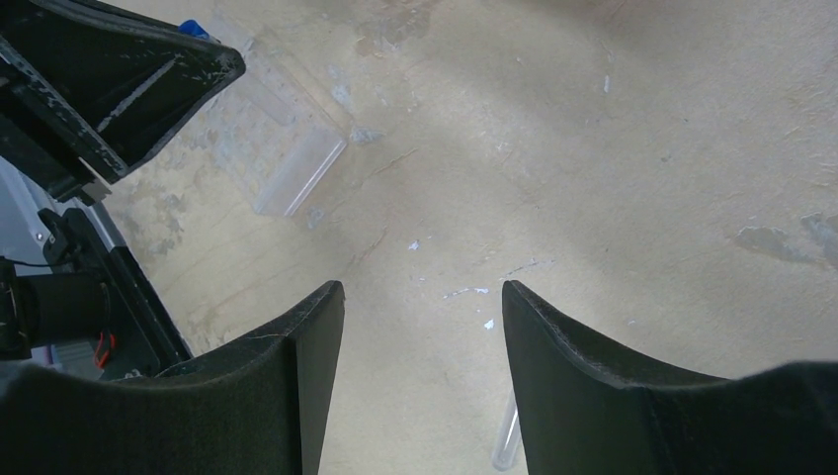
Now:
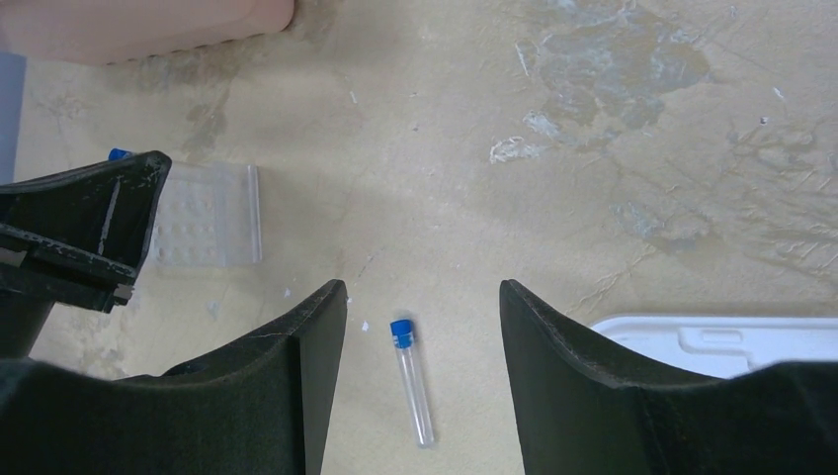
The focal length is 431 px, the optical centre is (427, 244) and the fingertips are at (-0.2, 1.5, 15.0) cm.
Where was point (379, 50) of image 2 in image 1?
[669, 49]
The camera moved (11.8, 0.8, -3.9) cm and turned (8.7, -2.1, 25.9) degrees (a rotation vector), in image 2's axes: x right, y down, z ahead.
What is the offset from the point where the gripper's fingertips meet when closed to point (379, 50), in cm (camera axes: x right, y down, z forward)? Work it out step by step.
In image 1: (669, 49)
Lens distortion: small
Without the rotation = (669, 49) rotated by (-8.7, 2.1, -25.9) degrees = (581, 36)
Disparity in x = 581 - 379 = 202 px
Pixels from centre = 581 - 427 = 154 px
Depth = (focal length * move right - pixels from centre * move ahead) / disparity = (431 * 11.8 - 154 * (-3.9)) / 202 = (5085.8 - (-600.6)) / 202 = 5686.4 / 202 = 28.2 cm
Right of the camera = (x - centre x) * depth / focal length = (379 - 427) * 28.2 / 431 = -3.1 cm
Down from the camera = (y - centre y) * depth / focal length = (50 - 244) * 28.2 / 431 = -12.7 cm
From the fingertips = (right, down, depth) - fingertips = (-3.1, -12.7, 28.2) - (-0.2, 1.5, 15.0) = (-2.9, -14.2, 13.2) cm
Between the fingers? no
